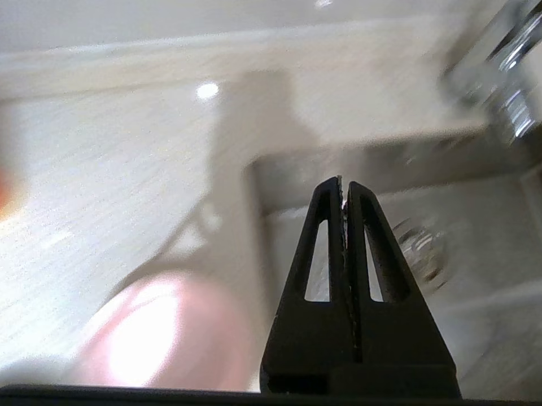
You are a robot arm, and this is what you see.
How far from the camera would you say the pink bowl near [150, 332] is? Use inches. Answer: 12.6 inches
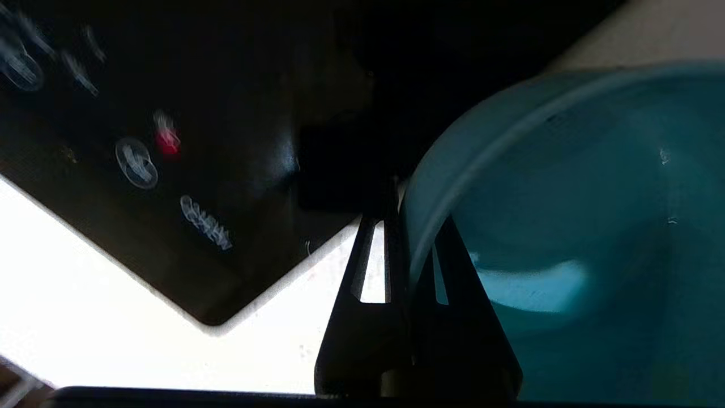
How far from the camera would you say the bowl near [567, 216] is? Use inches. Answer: 5.7 inches
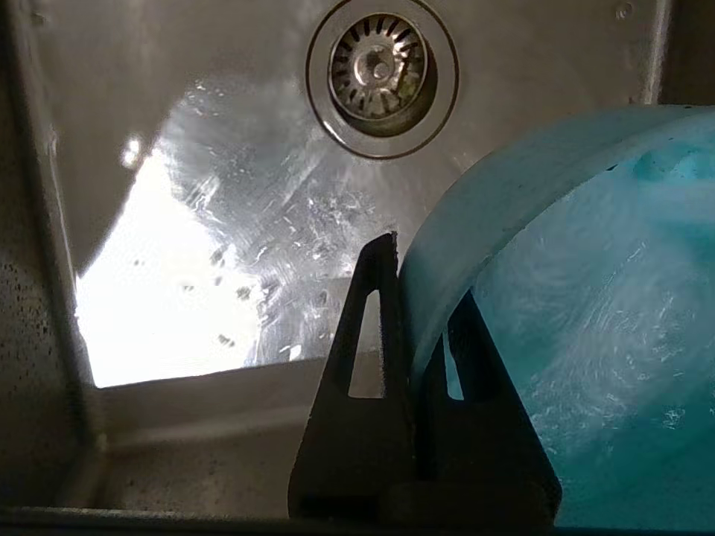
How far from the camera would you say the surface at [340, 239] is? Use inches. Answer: 15.4 inches
